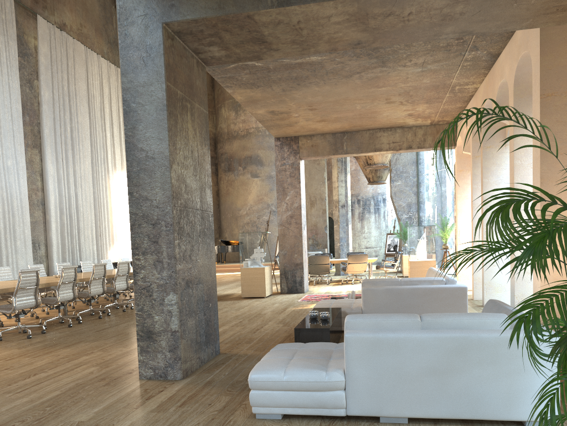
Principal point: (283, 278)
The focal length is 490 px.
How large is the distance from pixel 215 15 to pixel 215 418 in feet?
11.2

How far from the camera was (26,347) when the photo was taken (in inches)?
257

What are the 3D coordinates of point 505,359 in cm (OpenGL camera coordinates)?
(143, -51, -312)

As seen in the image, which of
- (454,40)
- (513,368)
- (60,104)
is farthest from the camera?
(60,104)

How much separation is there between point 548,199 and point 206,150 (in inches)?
152

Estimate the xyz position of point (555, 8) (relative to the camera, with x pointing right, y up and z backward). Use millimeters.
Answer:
(2448, 2432, -4377)

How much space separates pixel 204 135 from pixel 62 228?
41.1ft

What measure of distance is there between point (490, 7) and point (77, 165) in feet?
51.4

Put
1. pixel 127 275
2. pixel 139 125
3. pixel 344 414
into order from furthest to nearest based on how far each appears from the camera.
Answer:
pixel 127 275, pixel 139 125, pixel 344 414

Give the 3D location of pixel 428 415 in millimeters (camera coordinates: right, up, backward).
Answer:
(966, -911, -3245)

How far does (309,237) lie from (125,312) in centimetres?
1030

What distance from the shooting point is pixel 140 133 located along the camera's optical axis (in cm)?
450

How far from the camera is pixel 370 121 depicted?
420 inches

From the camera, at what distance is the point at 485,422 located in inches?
128

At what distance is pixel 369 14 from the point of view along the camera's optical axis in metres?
4.36

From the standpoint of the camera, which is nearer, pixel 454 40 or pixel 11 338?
pixel 454 40

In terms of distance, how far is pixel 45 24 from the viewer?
51.0ft

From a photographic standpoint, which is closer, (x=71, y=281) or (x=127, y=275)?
(x=71, y=281)

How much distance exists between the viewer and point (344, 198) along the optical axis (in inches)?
705

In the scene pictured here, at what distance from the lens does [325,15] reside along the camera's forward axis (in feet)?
14.2

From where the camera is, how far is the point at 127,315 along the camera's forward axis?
9351 mm

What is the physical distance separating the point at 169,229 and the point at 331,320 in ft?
6.81

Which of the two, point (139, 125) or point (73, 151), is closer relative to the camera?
point (139, 125)
